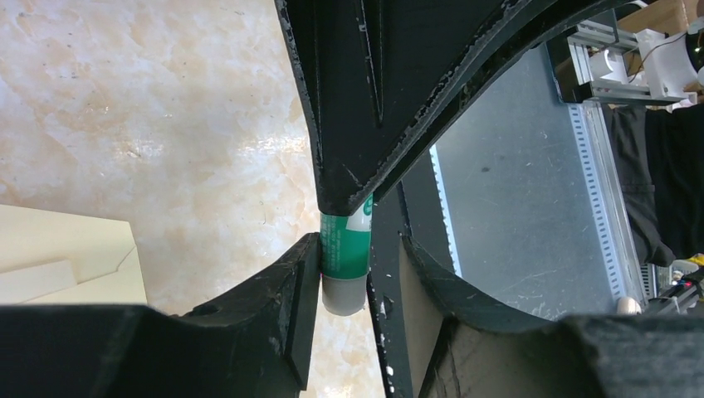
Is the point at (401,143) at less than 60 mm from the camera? No
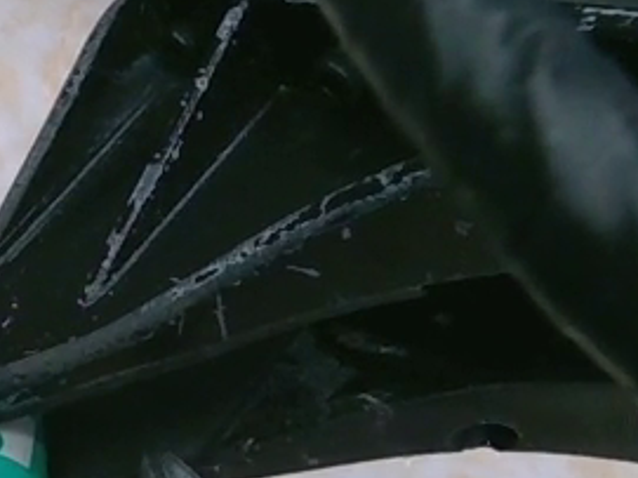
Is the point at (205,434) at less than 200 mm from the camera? Yes
